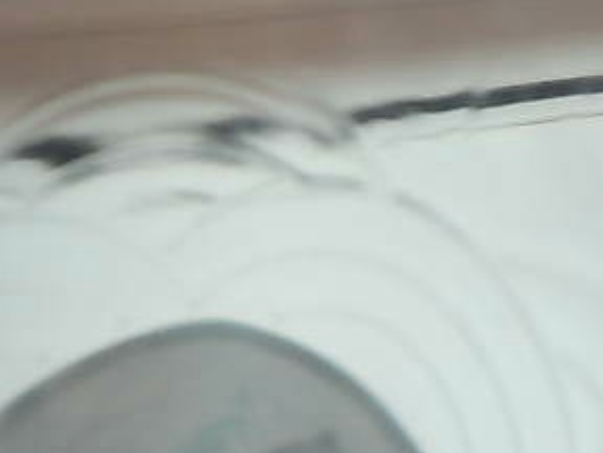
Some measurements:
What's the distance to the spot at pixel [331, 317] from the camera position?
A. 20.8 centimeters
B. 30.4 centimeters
B

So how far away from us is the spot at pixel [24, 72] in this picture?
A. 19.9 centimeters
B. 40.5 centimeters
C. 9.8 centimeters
B

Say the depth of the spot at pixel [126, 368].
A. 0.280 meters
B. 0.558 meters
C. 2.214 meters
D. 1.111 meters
A

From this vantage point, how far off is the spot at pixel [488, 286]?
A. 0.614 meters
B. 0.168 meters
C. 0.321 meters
C

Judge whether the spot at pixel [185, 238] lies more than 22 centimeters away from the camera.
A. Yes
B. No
A

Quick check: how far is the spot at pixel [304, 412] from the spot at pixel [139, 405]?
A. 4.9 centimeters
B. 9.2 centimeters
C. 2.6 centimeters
A

